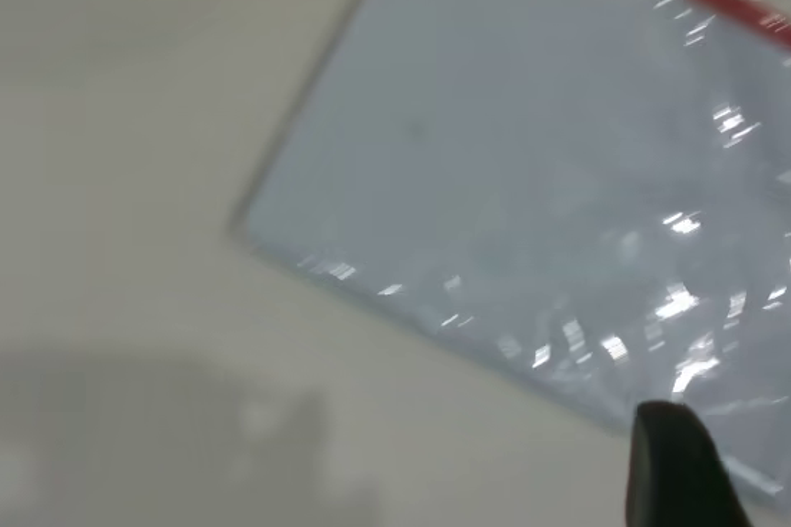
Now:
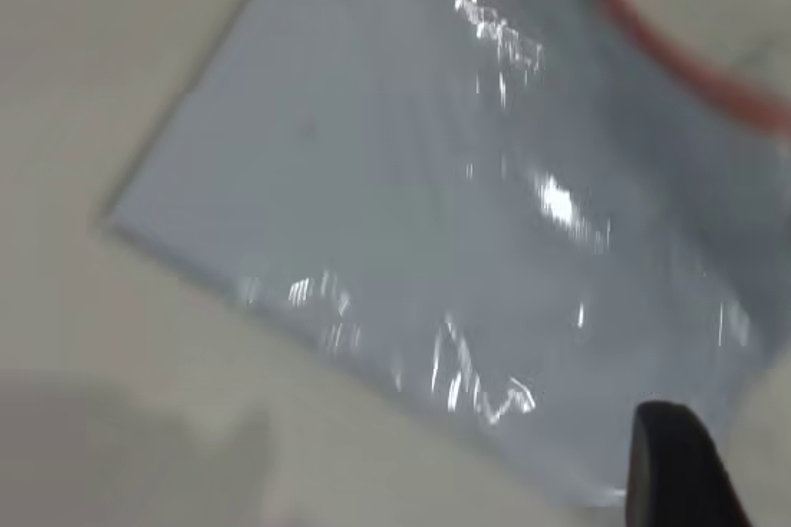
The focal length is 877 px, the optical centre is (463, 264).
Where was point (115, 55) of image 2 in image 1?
[206, 14]
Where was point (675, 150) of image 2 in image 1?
[753, 91]
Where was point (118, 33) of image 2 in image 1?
out of view
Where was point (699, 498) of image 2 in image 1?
on the gripper
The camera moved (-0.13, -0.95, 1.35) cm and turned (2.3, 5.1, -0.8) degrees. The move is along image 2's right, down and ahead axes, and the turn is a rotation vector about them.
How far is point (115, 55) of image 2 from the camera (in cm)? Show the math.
Same point in image 1: (206, 14)
Lens distortion: small
With the camera's turn undone = (206, 14) rotated by (-2.3, -5.1, 0.8) degrees = (125, 41)
Disparity in y = 41 − 55 = -14 px
Pixels from centre = 41 − 264 = -223 px
Depth = (focal length × move down − pixels from centre × move ahead) / disparity = (877 × (-0.95) − (-223) × 1.35) / (-14) = (-833.15 − (-301.05)) / (-14) = -532.1 / (-14) = 38.0 cm
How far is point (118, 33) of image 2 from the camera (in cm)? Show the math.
Same point in image 1: out of view, so can't triangulate
Depth ≈ 38.5 cm
